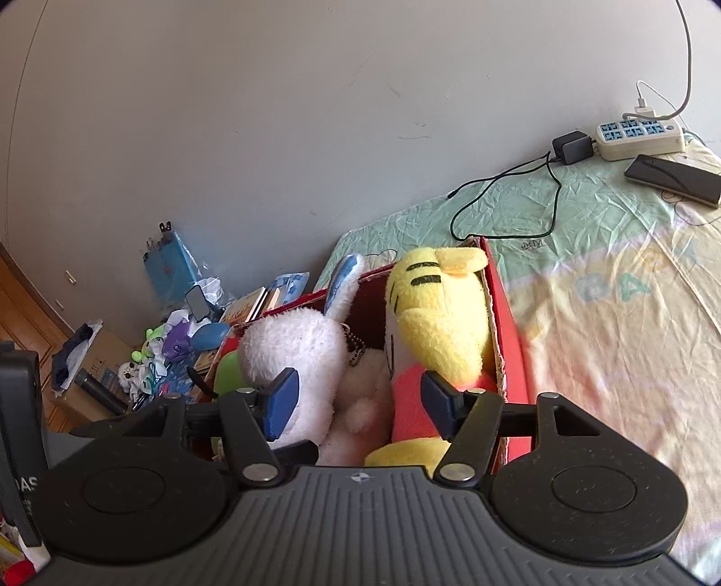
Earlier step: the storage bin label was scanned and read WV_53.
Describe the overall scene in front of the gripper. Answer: A black gripper is held over several plush toys packed together, next to a bed or table covered with a pale patterned cloth. A power strip, a black adapter with a cable and a dark phone-like device lie on the cloth, and assorted clutter is piled by the grey wall on the left.
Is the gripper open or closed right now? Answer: The gripper is open.
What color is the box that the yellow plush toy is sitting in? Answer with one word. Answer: Red
i need the depth for the point at (599, 51)
(in centimeters) A rough figure will do. Digits only. Answer: 35
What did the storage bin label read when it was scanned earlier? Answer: It read WV_53.
